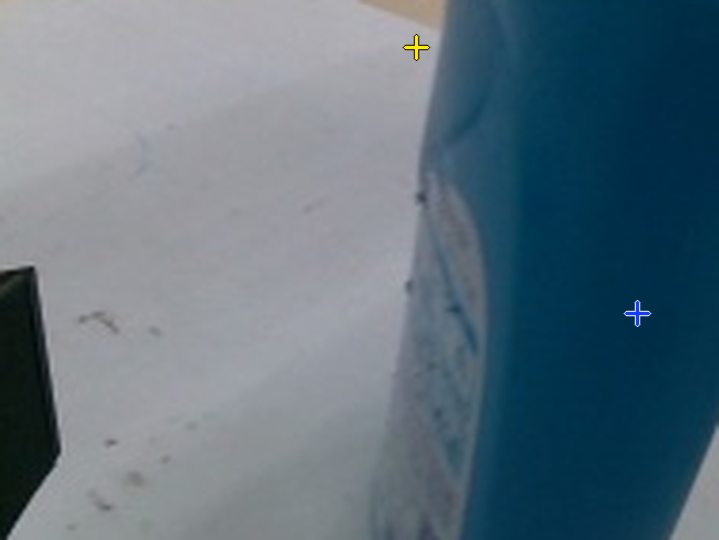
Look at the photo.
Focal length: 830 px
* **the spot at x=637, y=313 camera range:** 108 mm
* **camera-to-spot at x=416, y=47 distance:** 451 mm
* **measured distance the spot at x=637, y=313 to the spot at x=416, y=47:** 366 mm
